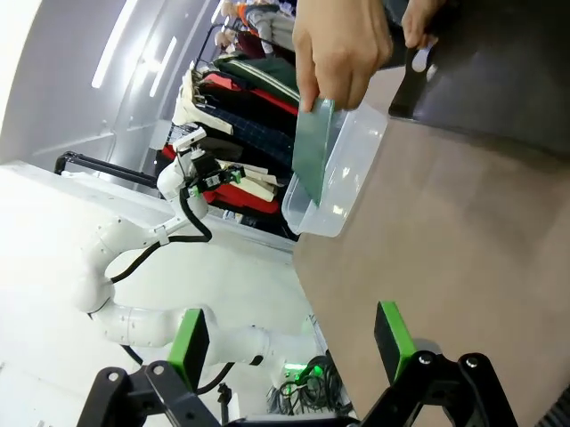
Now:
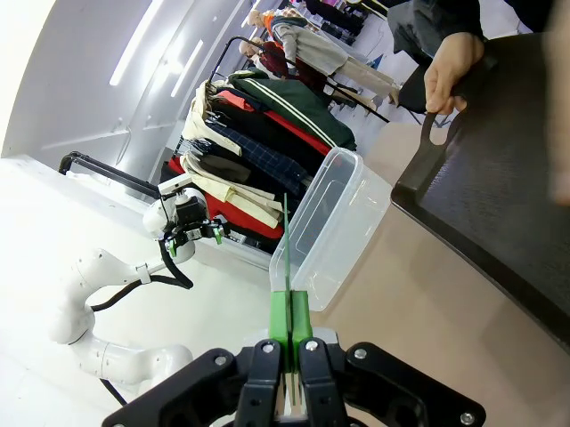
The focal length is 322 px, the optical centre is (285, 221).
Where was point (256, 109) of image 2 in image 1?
[243, 88]
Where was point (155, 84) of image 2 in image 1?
[135, 83]
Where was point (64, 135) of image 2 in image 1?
[54, 140]
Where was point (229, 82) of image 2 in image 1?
[214, 66]
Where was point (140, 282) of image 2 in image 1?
[158, 244]
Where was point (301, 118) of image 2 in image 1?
[286, 92]
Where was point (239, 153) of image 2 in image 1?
[230, 132]
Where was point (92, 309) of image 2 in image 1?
[111, 279]
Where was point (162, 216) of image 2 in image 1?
[179, 173]
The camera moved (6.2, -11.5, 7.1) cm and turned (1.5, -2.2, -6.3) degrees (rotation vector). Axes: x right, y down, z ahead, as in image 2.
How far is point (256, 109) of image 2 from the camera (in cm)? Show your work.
Match in image 1: (243, 88)
Lens distortion: too large to triangulate
Estimated depth ≈ 159.3 cm
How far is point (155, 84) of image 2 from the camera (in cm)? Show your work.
Match in image 1: (135, 83)
Lens distortion: too large to triangulate
Estimated depth ≈ 378.6 cm
